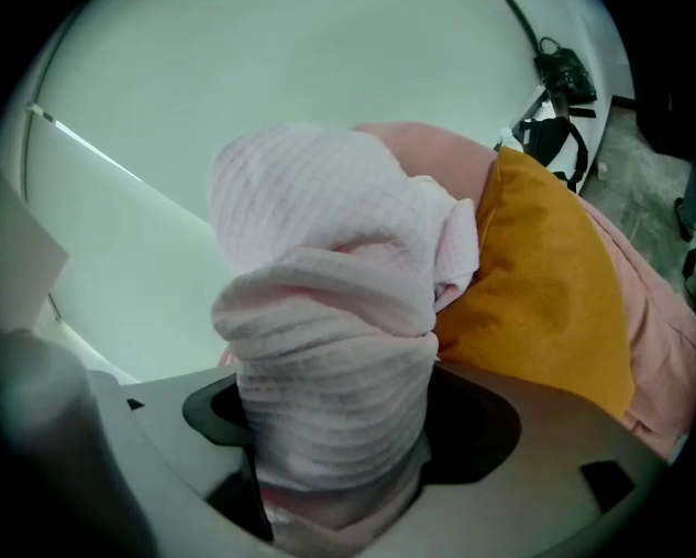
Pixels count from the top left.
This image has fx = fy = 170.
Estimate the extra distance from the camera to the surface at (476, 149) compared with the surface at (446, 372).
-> 33 millimeters
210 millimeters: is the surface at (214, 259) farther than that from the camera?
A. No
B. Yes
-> B
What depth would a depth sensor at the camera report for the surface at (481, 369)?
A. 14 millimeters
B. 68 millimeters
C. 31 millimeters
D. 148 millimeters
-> B
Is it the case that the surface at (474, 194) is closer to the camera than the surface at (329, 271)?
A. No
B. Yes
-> A
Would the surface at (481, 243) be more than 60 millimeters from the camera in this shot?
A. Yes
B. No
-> A
